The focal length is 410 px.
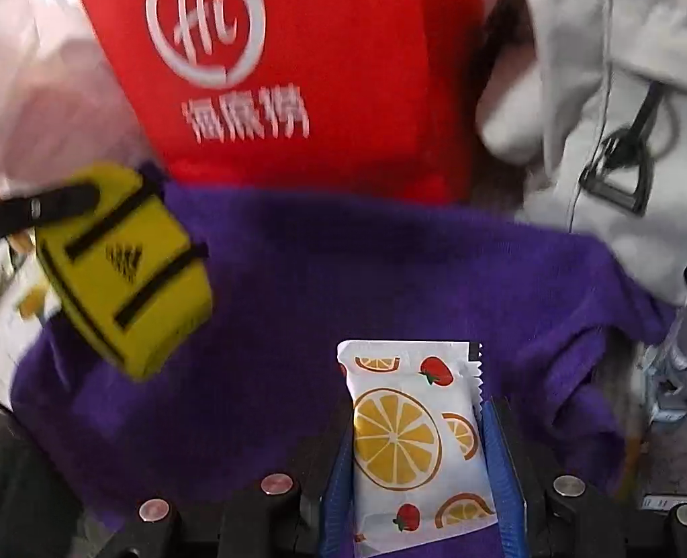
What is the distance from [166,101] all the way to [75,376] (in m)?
0.20

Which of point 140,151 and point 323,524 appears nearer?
point 323,524

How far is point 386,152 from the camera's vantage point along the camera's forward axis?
0.671 feet

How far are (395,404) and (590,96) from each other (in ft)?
0.51

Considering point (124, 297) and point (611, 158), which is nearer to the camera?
point (611, 158)

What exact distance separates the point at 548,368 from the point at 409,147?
0.405ft

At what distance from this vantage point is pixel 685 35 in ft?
0.31

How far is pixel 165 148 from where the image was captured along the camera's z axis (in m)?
0.28

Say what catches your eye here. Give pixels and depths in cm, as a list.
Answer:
- fruit-print packet [416,443]: 10.6 cm

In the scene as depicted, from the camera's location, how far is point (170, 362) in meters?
0.24

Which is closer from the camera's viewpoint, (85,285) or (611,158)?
(611,158)

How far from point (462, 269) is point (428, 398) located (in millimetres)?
106

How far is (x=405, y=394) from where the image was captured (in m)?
0.12

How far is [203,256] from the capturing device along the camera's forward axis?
0.21 m

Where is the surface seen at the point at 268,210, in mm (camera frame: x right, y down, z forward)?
(-48, -43, 258)

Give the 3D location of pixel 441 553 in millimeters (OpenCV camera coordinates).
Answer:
(34, 108, 133)

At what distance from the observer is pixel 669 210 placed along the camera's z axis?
13.7 centimetres

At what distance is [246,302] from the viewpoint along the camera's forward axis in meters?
0.25
